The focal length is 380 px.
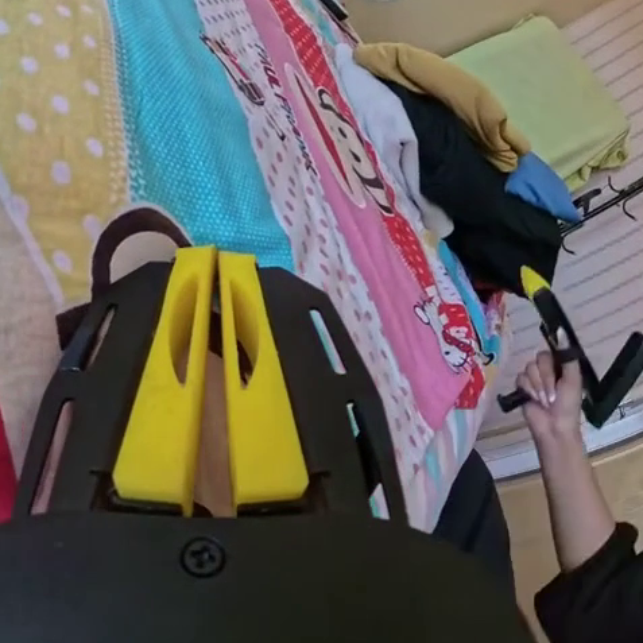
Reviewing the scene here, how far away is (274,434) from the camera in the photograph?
75 mm

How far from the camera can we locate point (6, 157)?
0.09 m

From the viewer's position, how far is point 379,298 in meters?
0.38

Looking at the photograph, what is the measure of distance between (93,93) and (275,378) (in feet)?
0.51

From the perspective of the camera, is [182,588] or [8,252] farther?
[8,252]

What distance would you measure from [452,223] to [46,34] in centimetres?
77.6

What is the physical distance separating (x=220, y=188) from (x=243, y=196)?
0.93 inches

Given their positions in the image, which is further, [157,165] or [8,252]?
[157,165]

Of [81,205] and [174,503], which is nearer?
[174,503]

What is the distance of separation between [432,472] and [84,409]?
34.2 centimetres

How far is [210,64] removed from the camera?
0.839 feet

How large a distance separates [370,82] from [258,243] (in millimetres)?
616

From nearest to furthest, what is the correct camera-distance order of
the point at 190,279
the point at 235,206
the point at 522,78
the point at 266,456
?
the point at 266,456 < the point at 190,279 < the point at 235,206 < the point at 522,78

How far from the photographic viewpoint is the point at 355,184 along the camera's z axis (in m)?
0.47

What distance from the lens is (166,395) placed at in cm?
7.5

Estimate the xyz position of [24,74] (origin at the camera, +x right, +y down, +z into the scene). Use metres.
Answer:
(-0.118, -0.100, 0.101)

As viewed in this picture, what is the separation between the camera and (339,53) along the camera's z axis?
718 millimetres

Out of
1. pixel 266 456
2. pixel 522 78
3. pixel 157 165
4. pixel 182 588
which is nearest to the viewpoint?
pixel 182 588

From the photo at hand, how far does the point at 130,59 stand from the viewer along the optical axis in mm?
161

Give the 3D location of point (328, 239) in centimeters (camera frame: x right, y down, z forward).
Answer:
(0.7, -7.2, 33.7)

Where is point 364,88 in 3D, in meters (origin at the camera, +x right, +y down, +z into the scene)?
(0.105, -0.444, 0.661)

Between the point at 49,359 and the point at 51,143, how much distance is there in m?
0.08

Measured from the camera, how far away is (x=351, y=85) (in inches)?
26.37
